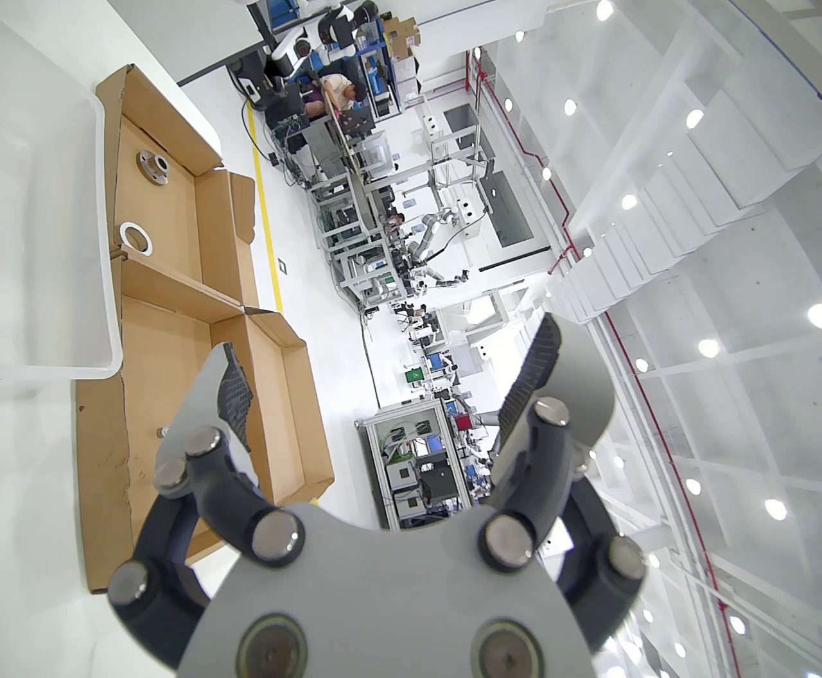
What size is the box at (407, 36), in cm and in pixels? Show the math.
Actual span: about 40.6 cm
Opposite edges: (386, 41), (419, 34)
Span in the image = sqrt((419 - 386)^2 + (41 - 34)^2) = 34 px
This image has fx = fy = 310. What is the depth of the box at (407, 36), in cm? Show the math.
Depth = focal length * actual span / span in the image = 310 * 40.6 / 34 = 370.2 cm
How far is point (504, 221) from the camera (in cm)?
587.2
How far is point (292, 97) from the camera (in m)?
3.097
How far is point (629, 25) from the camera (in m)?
2.843
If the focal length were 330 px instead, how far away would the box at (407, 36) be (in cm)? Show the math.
Depth = focal length * actual span / span in the image = 330 * 40.6 / 34 = 394.1 cm
